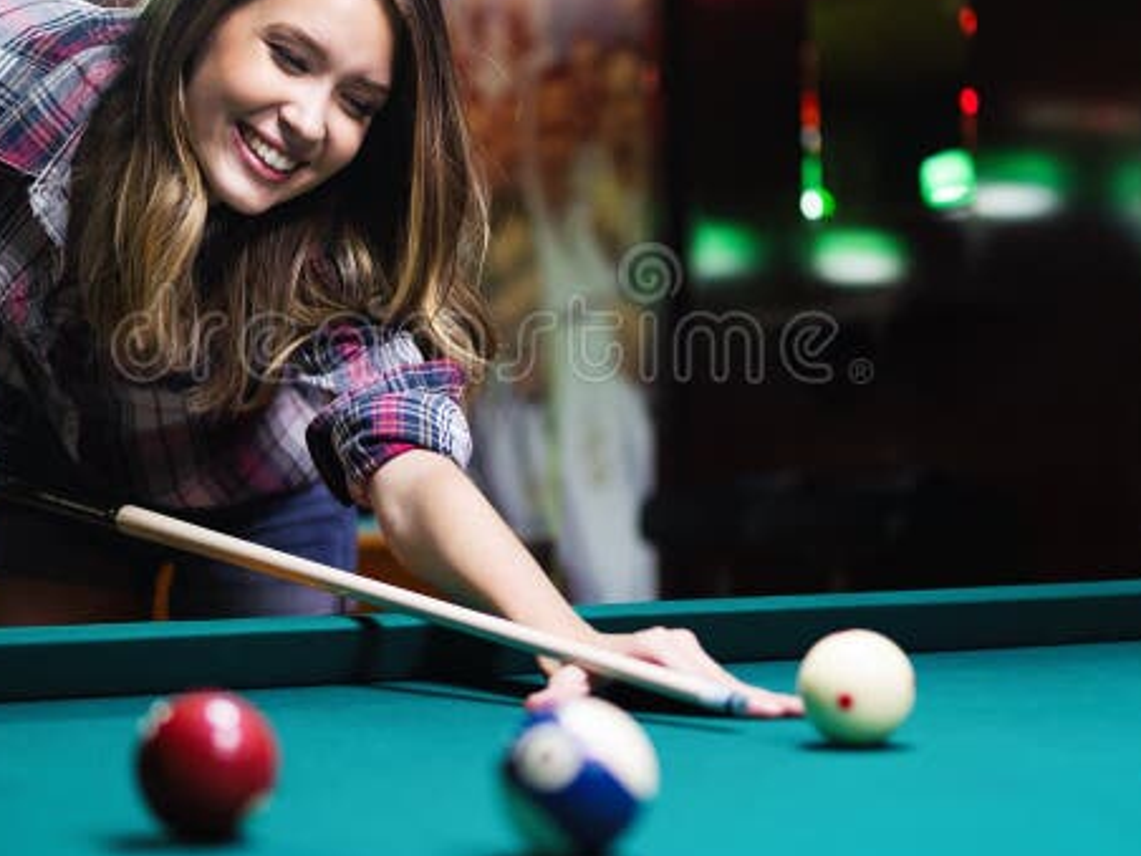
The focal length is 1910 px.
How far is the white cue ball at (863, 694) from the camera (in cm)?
131.1
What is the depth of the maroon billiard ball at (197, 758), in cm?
98.0
